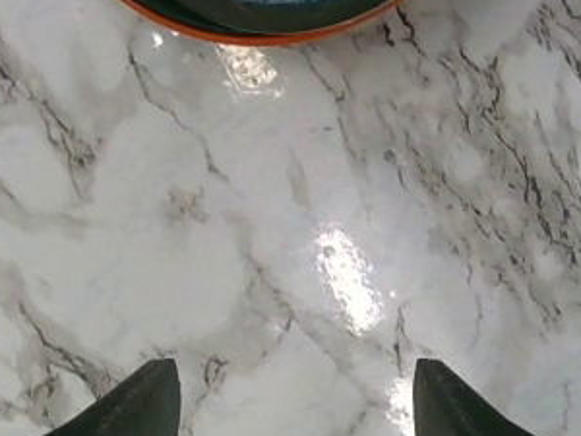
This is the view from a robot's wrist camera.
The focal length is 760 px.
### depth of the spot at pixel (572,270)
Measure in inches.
About 9.3 in

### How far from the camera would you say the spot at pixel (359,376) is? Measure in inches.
About 10.3 in

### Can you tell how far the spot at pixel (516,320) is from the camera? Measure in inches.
About 9.6 in

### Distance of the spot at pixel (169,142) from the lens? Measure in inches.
About 10.4 in

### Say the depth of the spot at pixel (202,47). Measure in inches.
About 10.0 in

